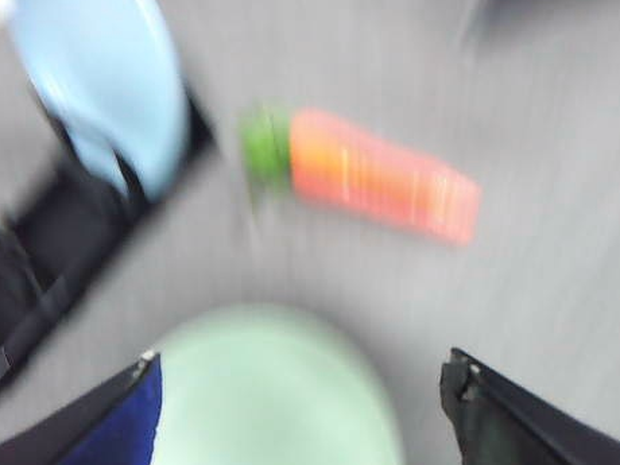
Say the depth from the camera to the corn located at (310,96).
I don't see any corn in this image.

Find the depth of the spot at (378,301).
roughly 40.4 cm

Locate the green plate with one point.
(267,449)

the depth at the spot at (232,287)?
roughly 44.1 cm

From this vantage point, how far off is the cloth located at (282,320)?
The camera can't see the cloth from here.

